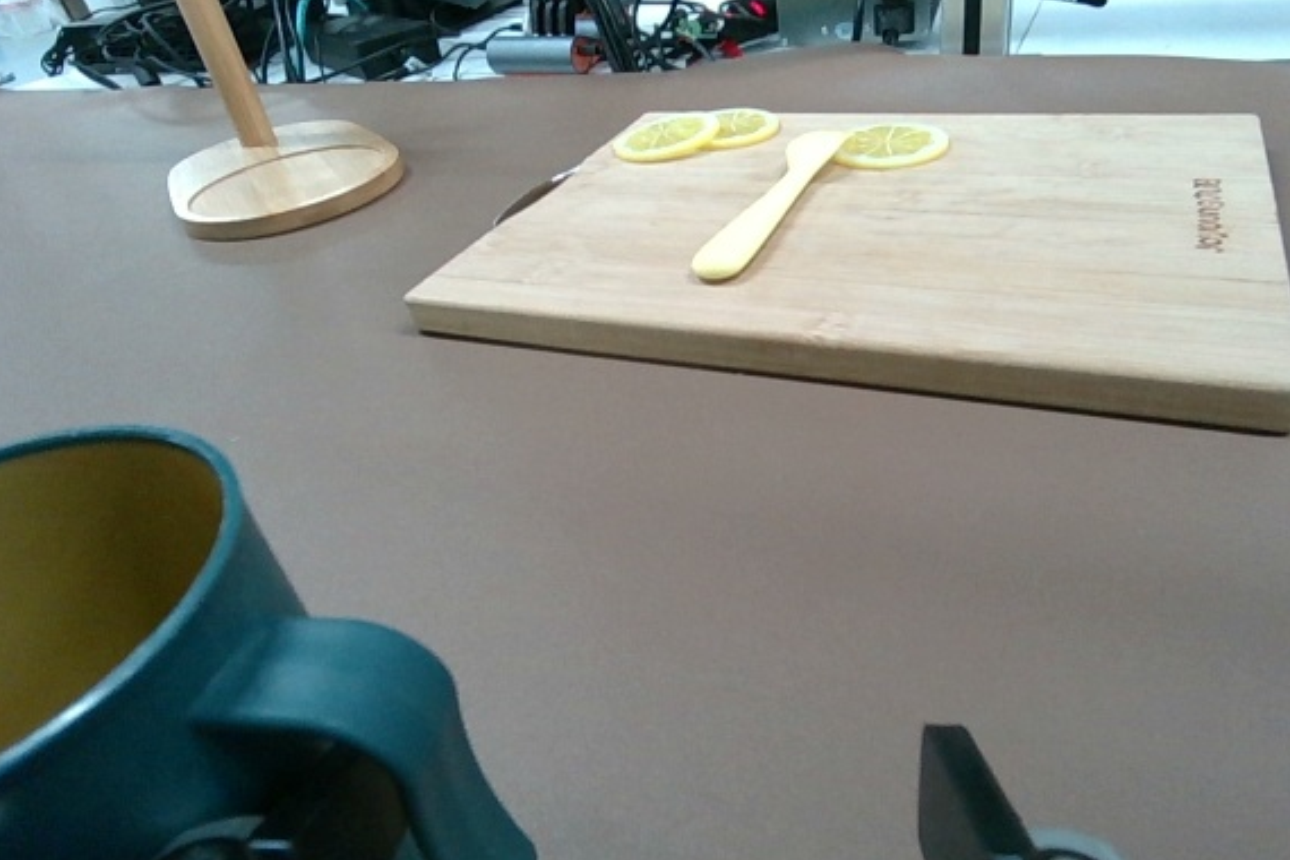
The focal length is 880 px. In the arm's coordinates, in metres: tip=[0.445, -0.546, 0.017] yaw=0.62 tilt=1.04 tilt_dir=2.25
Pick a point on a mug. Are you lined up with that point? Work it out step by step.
Mug: pixel (166, 684)
Where the gripper would land if lowered straight down: (684, 839)
Error right in the image ≈ -0.045 m
Error up in the image ≈ -0.032 m (as if seen from straight overhead; perspective puts the point's pixel above the landing spot)
Image right, in the arm's axes = (cos(yaw), sin(yaw)) = (cos(0.62), sin(0.62)) = (0.814, 0.581)
Image up, in the arm's axes = (-sin(yaw), cos(yaw)) = (-0.581, 0.814)
Move = error right · image right + error up · image up = -0.045 · (0.814, 0.581) + (-0.032) · (-0.581, 0.814) = (-0.018, -0.052) m
New position = tip + move = (0.445, -0.546) + (-0.018, -0.052) = (0.427, -0.598) m
Length of the move = √((-0.018)² + (-0.052)²) = 0.055 m
Lined up (within 0.02 m)? 0.055 ≥ 0.02, so no
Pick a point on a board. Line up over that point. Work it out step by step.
Board: pixel (1082, 261)
Where the gripper would land if lowered straight down: (684, 839)
Error right in the image ≈ 0.148 m
Error up in the image ≈ 0.202 m
Image right, in the arm's axes = (cos(yaw), sin(yaw)) = (cos(0.62), sin(0.62)) = (0.814, 0.581)
Image up, in the arm's axes = (-sin(yaw), cos(yaw)) = (-0.581, 0.814)
Move = error right · image right + error up · image up = 0.148 · (0.814, 0.581) + 0.202 · (-0.581, 0.814) = (0.003, 0.250) m
New position = tip + move = (0.445, -0.546) + (0.003, 0.250) = (0.448, -0.296) m
Length of the move = √(0.003² + 0.250²) = 0.250 m
Lined up to begin with (within 0.02 m)? 0.250 ≥ 0.02, so no
